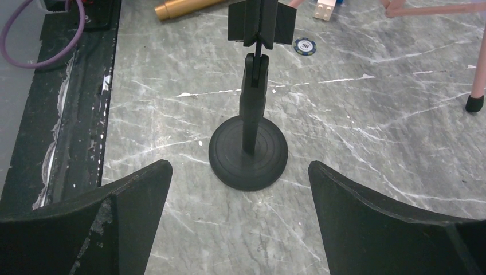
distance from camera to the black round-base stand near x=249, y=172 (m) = 0.327
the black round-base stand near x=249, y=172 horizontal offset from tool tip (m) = right 0.007
